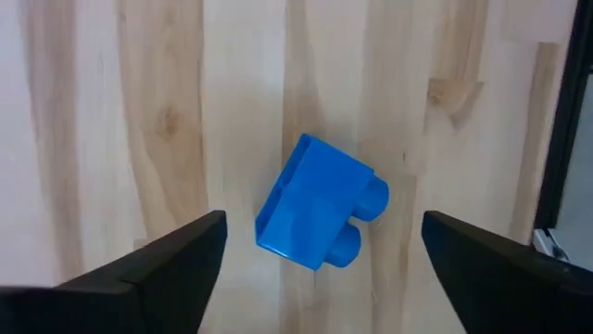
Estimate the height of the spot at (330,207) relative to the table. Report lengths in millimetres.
35 mm
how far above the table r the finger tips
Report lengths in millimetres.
76 mm
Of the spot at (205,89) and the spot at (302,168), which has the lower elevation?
The spot at (205,89)
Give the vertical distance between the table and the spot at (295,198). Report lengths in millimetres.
35 mm
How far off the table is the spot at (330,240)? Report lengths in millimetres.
36 mm
